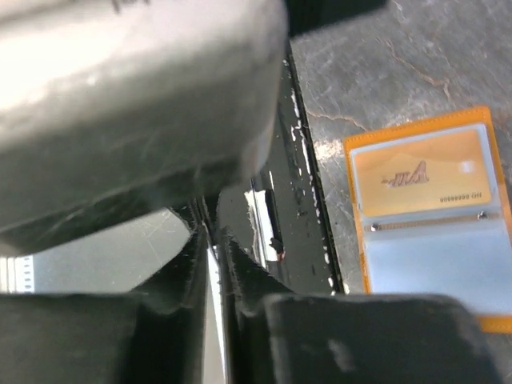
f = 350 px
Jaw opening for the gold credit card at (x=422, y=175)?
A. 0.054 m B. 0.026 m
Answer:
A. 0.054 m
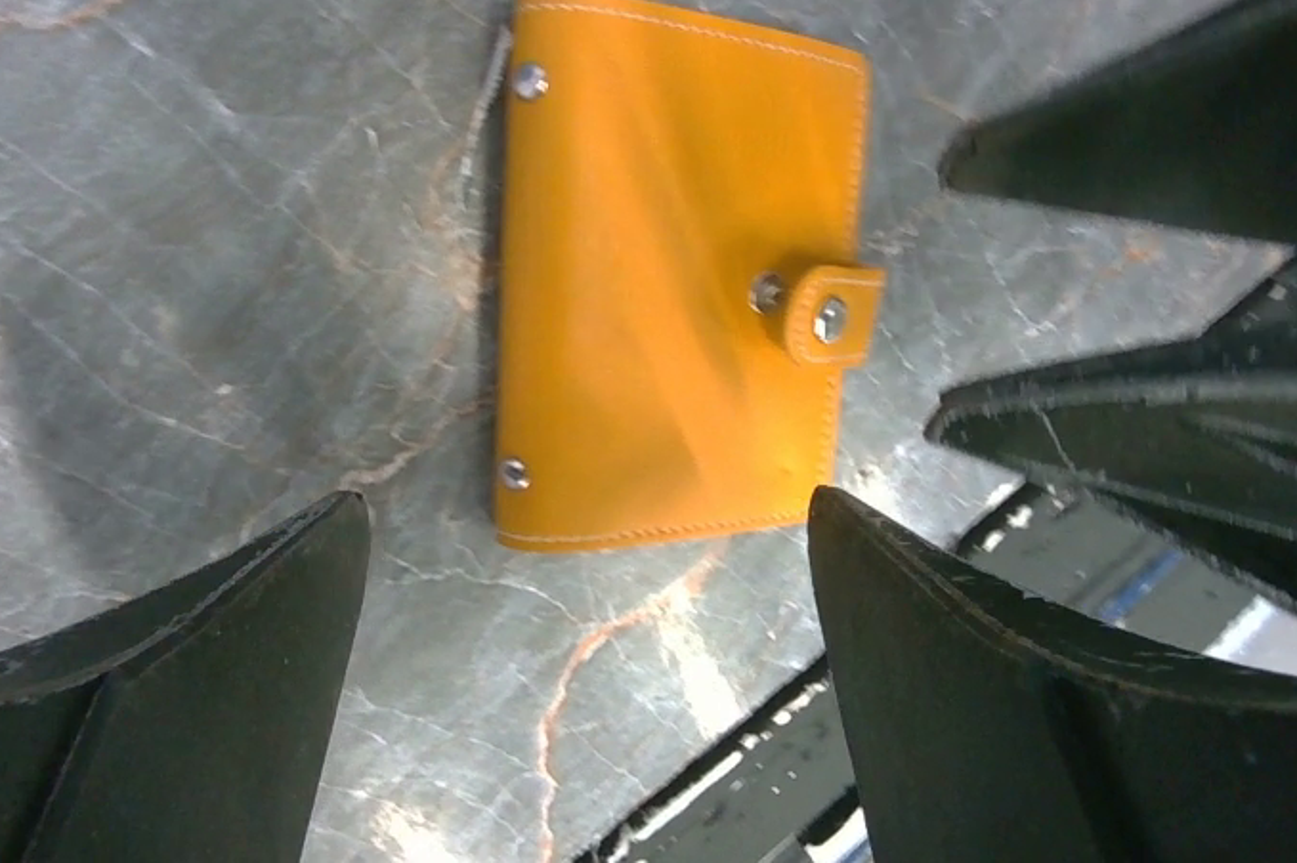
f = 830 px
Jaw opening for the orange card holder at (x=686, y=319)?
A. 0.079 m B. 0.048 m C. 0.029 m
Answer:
A. 0.079 m
